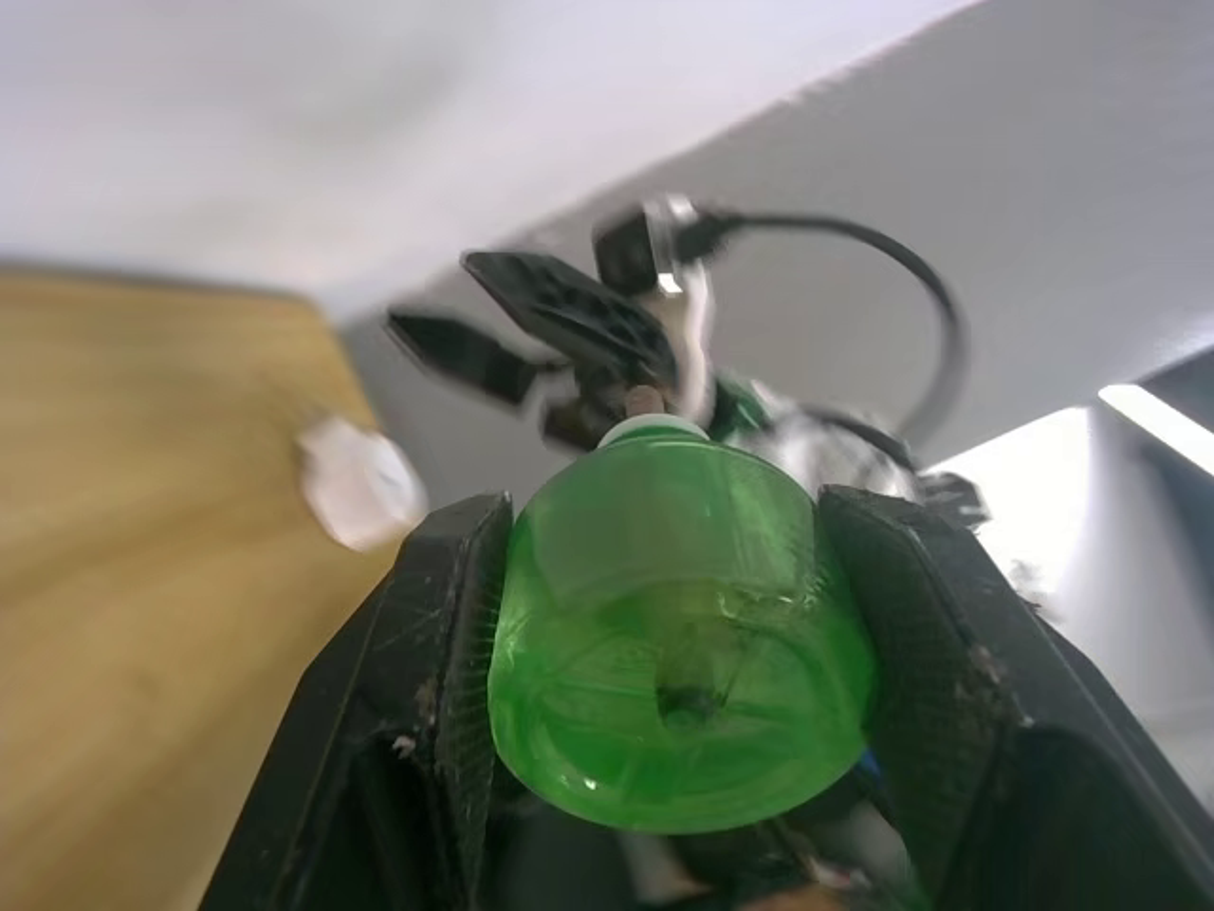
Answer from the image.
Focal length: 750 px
- gripper opening for the bottle: 42 mm.
- the bottle z distance from camera: 80 mm.
